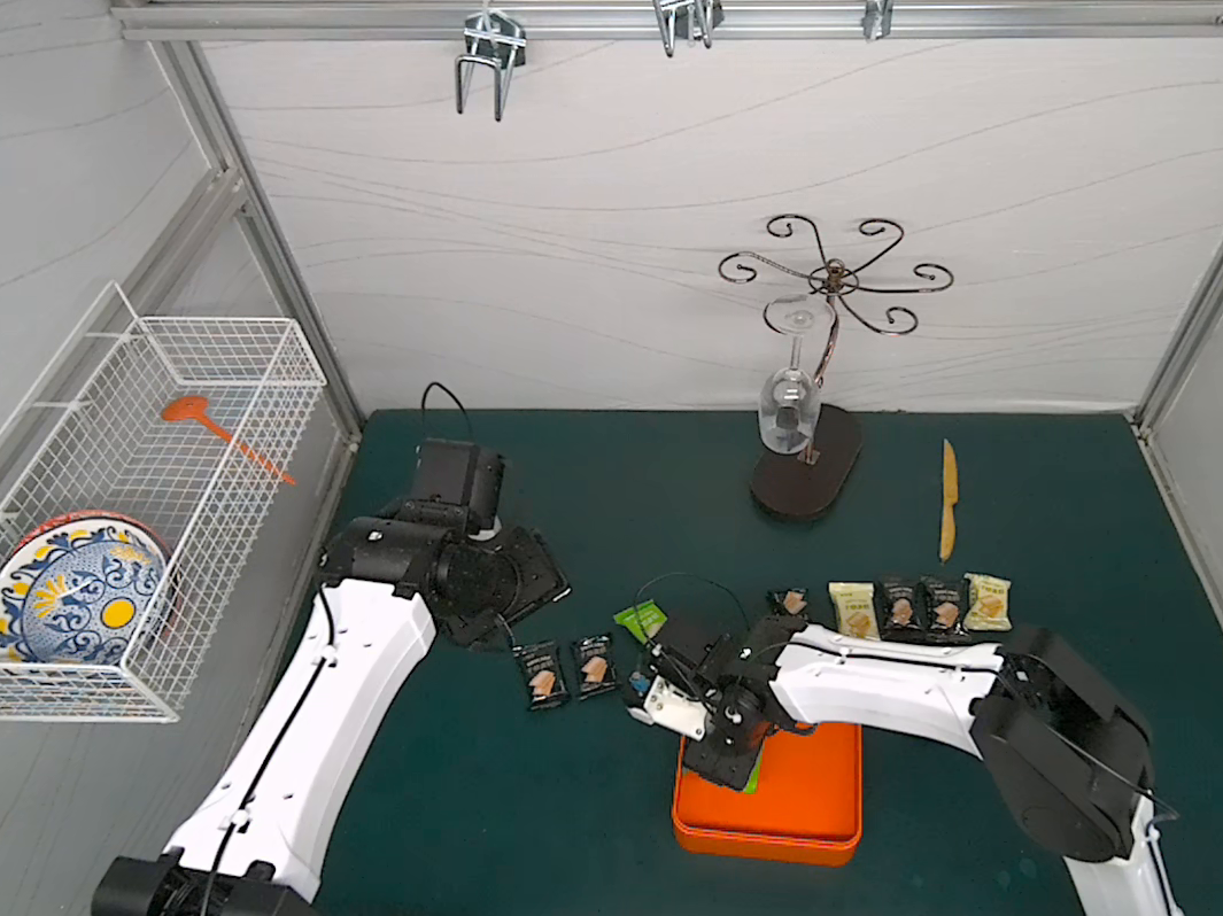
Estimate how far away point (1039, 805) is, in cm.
50.8
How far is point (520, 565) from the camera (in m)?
0.718
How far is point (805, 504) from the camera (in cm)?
112.5
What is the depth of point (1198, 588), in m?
1.058
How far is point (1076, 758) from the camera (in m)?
0.530
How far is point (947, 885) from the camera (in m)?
0.827
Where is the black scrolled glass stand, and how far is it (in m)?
(803, 486), 1.155 m
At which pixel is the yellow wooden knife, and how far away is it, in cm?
(950, 479), 116.5 cm
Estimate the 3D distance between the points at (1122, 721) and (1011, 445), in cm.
71.7
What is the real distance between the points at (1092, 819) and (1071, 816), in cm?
1.5
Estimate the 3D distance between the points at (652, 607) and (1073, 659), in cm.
57.3
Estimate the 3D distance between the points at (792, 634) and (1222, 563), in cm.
76.7
